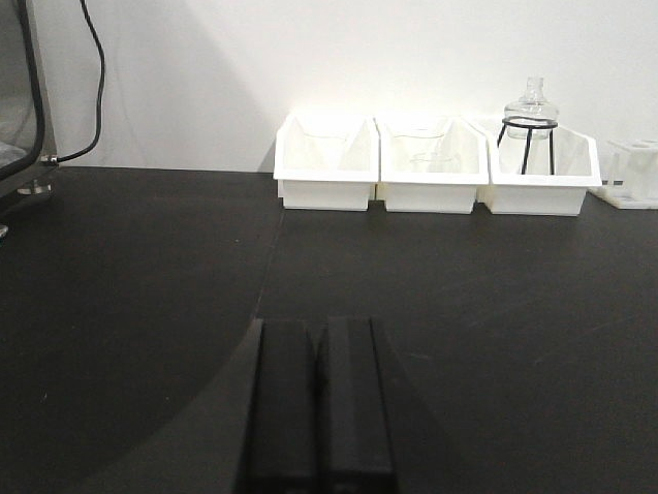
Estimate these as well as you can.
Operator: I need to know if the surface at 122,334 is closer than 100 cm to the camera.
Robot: yes
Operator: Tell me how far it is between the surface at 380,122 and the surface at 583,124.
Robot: 37.0 cm
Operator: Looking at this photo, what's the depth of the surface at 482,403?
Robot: 39.9 cm
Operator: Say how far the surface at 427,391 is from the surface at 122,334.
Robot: 27.2 cm
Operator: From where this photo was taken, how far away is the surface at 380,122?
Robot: 89.3 cm
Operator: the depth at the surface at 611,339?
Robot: 48.5 cm
